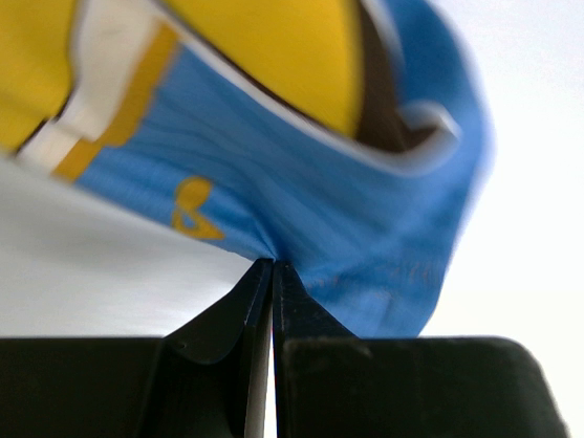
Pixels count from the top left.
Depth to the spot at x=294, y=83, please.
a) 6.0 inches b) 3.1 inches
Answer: a)
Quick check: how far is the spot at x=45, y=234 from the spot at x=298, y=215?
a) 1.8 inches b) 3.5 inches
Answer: b)
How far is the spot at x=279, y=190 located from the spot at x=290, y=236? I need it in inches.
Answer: 0.7 inches.
